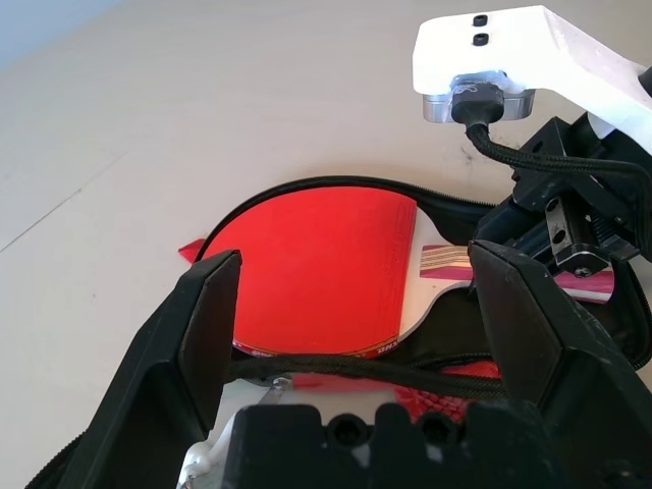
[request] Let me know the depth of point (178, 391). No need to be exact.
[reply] 8 centimetres
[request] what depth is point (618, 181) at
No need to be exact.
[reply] 16 centimetres
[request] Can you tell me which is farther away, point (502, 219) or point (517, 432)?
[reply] point (502, 219)
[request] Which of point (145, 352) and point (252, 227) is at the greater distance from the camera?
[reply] point (252, 227)
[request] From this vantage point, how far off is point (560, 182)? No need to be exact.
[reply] 18 centimetres
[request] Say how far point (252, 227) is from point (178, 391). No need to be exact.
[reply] 22 centimetres
